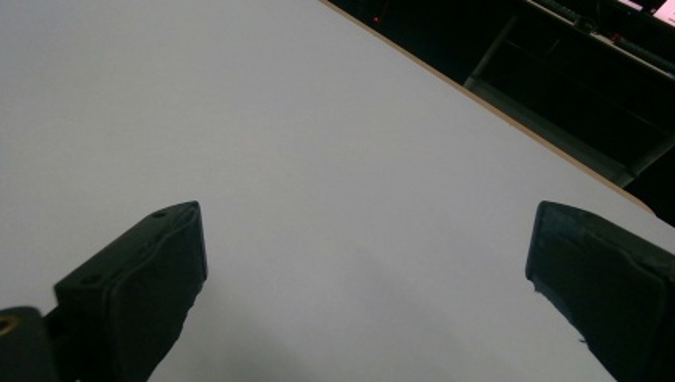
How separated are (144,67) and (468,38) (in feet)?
5.502

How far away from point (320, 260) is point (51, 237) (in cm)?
10.2

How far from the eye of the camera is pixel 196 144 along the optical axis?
7.20 inches

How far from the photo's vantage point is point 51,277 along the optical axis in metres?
0.112

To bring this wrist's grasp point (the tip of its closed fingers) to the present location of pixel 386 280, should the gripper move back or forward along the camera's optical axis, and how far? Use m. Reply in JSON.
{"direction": "forward", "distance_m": 0.054}

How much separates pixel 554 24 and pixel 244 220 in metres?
1.151

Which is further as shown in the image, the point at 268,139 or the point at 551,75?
the point at 551,75

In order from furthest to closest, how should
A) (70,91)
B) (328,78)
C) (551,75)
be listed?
(551,75) > (328,78) > (70,91)

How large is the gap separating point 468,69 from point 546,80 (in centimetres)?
33.7

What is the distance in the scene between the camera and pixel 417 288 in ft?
0.558

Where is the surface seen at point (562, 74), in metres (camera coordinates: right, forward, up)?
(0.973, 1.479, 0.503)

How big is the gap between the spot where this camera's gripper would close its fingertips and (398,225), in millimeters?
92

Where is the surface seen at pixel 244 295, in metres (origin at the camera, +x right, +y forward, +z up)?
(-0.036, 0.134, -0.041)

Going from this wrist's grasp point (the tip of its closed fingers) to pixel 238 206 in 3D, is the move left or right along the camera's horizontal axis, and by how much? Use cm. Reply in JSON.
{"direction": "left", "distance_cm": 5.6}

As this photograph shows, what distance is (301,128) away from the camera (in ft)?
0.760

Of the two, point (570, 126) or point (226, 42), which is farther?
point (570, 126)

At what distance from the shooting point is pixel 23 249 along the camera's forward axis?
0.379ft

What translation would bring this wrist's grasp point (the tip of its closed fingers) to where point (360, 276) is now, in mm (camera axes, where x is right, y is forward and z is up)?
(2, 50, -34)

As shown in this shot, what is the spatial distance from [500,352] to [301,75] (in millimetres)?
237

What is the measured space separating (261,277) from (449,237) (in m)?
0.119

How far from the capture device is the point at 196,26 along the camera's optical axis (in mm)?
278

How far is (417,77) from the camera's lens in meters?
0.393

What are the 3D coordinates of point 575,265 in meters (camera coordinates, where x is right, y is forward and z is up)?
(0.052, 0.075, -0.016)

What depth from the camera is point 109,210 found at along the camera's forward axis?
13.7cm

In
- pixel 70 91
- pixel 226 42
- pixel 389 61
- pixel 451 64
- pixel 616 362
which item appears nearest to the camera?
pixel 616 362

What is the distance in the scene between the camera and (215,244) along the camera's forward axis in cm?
14.5
